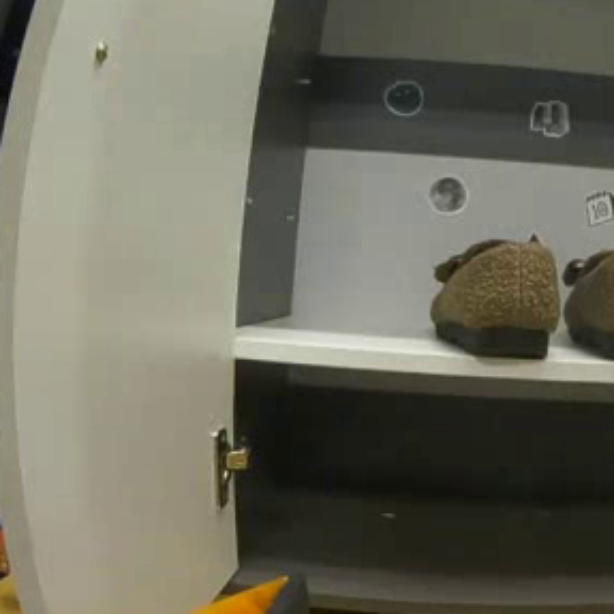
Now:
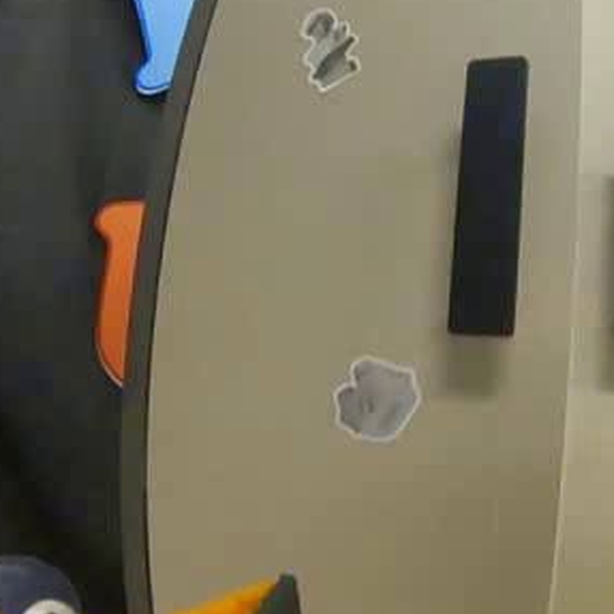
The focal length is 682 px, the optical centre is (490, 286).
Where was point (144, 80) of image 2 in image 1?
hidden
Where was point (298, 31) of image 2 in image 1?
moved
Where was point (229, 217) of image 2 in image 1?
moved
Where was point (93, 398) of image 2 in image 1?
hidden
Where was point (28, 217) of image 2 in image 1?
hidden
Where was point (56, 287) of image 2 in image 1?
hidden
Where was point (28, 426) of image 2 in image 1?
hidden
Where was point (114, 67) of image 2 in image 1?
out of view
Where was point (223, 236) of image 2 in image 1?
moved
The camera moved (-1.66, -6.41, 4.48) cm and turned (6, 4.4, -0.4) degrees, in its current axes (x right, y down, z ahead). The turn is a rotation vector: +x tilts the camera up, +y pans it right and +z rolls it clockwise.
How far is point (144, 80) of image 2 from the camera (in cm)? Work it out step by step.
Same point in image 1: hidden, so can't triangulate
Depth ≈ 86.5 cm
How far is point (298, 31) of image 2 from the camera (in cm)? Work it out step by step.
Same point in image 1: it moved, so can't triangulate
Depth ≈ 37.7 cm
